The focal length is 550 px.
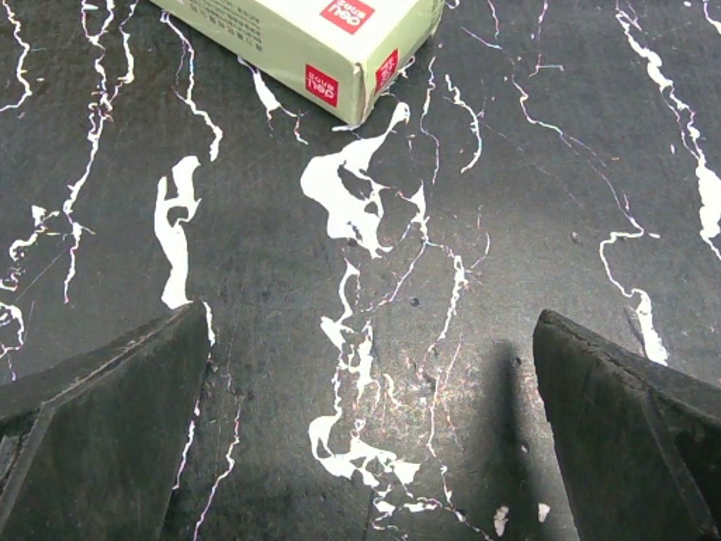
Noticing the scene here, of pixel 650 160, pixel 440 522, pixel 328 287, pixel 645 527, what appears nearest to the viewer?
pixel 645 527

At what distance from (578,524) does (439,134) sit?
12.4cm

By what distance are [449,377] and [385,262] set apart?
3.9cm

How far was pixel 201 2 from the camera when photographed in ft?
0.581

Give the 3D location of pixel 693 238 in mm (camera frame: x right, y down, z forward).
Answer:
(110, -11, 178)

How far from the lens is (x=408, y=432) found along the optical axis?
0.153 meters

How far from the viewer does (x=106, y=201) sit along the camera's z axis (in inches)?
6.75

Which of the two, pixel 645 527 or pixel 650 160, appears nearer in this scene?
pixel 645 527

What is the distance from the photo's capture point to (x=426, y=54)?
0.652 ft

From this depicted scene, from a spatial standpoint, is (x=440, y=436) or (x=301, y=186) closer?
(x=440, y=436)

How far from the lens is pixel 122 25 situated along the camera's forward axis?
0.641ft

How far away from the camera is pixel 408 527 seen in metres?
0.144

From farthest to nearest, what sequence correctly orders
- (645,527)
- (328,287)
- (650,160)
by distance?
(650,160)
(328,287)
(645,527)

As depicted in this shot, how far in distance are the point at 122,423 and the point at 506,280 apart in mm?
114

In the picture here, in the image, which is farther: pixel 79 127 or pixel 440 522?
pixel 79 127

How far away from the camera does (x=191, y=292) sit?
163 millimetres

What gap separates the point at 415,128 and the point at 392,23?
38 mm

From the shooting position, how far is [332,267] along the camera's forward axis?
16.8 cm

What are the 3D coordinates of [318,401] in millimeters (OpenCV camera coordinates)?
(-12, 36, 154)

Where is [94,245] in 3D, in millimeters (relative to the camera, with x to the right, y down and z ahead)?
(-80, -8, 166)

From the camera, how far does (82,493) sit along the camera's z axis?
0.089 meters

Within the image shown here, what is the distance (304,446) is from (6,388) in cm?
7.8

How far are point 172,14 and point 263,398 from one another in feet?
0.468
